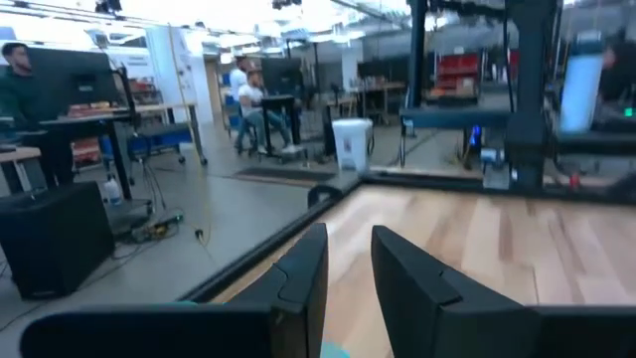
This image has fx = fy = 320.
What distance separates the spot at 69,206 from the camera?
Roughly 1.97 m
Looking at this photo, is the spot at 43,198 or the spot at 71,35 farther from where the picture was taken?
The spot at 71,35
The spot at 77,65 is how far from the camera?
Roughly 2.54 m
